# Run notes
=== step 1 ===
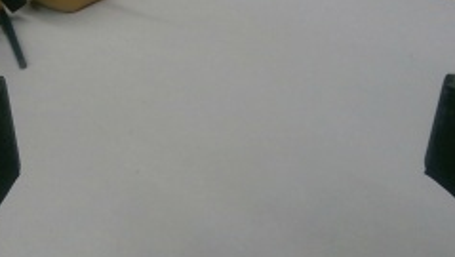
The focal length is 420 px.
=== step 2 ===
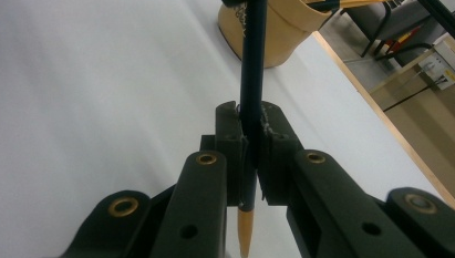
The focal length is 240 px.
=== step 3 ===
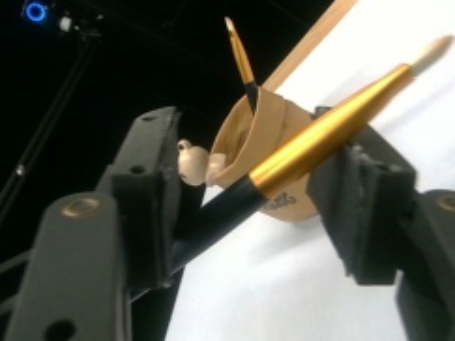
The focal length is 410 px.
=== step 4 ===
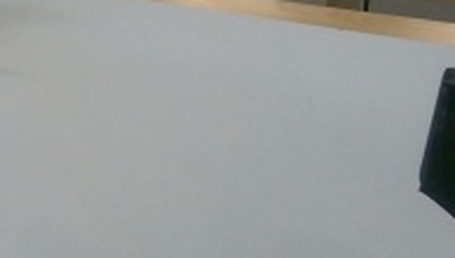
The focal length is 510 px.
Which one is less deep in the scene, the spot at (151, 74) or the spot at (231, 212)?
Pretty sure it's the spot at (231, 212).
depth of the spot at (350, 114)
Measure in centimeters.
Around 31.2 centimetres.
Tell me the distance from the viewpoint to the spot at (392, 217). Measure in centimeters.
24.1 centimetres.
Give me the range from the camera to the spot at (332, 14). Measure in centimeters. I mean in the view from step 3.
Close to 47.2 centimetres.
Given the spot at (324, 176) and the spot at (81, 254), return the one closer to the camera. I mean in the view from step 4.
I'd say the spot at (81, 254).
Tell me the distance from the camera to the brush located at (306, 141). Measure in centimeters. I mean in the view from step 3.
About 8.7 centimetres from the camera.
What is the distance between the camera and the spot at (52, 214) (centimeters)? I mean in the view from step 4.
Somewhere near 22.8 centimetres.
